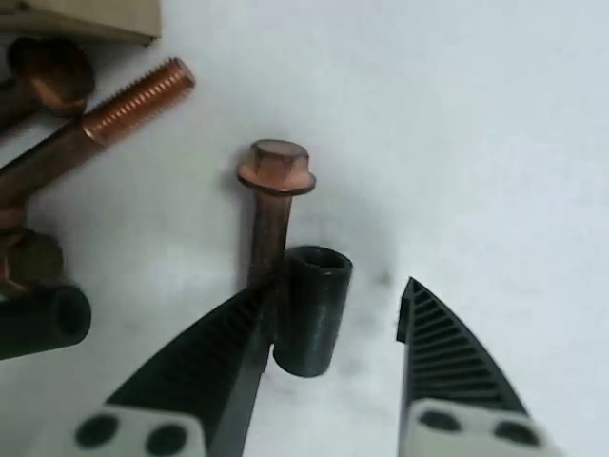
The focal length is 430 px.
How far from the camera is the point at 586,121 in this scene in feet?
0.409

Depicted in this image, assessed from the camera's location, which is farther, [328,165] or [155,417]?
[328,165]

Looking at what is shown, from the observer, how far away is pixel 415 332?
0.106m

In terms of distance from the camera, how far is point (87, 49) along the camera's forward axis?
123 mm

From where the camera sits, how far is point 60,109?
0.394 feet

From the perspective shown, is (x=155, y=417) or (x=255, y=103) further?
(x=255, y=103)

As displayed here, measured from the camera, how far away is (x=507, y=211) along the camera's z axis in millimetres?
135

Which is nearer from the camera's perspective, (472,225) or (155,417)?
(155,417)

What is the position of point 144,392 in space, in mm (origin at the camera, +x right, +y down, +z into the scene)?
(-33, 32, 85)

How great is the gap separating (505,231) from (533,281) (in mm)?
21

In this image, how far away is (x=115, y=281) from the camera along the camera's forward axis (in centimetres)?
14.8

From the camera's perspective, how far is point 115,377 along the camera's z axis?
163 mm

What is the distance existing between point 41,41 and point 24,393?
131 millimetres

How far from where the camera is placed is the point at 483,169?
131mm

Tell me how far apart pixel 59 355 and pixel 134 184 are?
7.6cm

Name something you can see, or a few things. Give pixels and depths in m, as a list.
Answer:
- hex-head bolt (274, 182): 0.121 m
- black sleeve (313, 308): 0.125 m

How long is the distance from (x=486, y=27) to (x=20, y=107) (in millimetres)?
132

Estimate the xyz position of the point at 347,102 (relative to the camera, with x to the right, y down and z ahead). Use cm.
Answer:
(1.0, -3.7, 12.5)
